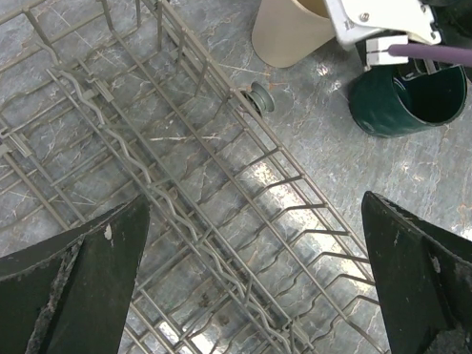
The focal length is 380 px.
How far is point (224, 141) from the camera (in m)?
0.378
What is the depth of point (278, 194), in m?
0.385
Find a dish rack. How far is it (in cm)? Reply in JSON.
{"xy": [89, 102], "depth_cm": 31.9}
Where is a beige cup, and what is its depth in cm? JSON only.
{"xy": [293, 26], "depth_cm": 30.6}
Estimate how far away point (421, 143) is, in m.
0.444
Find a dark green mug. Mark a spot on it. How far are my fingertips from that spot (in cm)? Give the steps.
Where the fingertips would meet: at (254, 203), depth ≈ 14.9 cm
Dark green mug: at (390, 107), depth ≈ 35.6 cm
Forward = object depth - fingertip depth = 35.6 - 14.9 = 20.7 cm
Right of the fingertips ≈ 12.7 cm
Down from the fingertips ≈ -6.6 cm
Distance = √(forward² + right² + down²) = √(20.7² + 12.7² + (-6.6)²) = 25.2 cm
